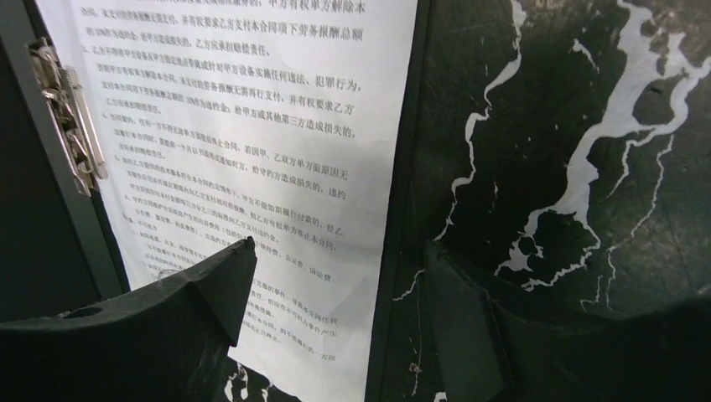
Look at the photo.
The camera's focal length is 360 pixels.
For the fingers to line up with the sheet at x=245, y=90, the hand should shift 1.6 inches to the left.
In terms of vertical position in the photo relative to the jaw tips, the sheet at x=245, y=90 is further up.
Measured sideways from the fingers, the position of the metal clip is 6.8 inches to the left.
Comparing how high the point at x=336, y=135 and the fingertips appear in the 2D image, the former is higher.
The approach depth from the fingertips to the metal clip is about 4.6 inches.
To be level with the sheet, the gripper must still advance 2.5 inches.
